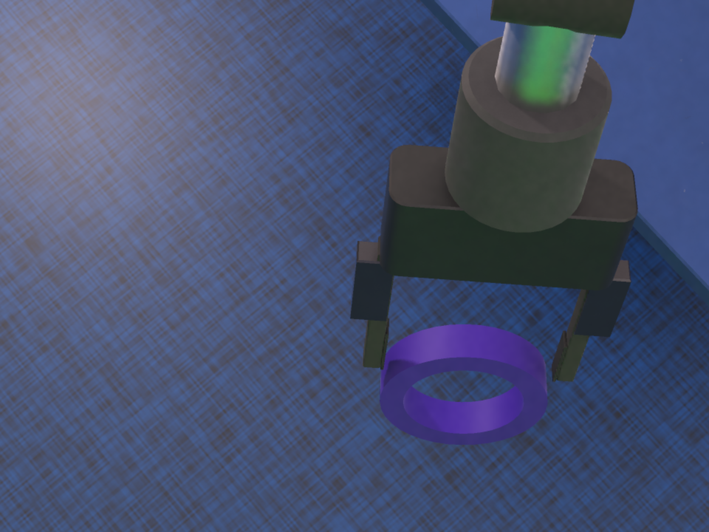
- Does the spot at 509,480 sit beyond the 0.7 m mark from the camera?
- yes
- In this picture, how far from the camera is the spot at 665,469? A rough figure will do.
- The depth is 1.7 m.
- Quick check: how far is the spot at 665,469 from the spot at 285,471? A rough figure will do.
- approx 0.5 m
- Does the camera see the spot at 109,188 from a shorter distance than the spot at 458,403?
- no
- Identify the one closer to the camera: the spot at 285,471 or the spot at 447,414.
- The spot at 447,414 is closer.
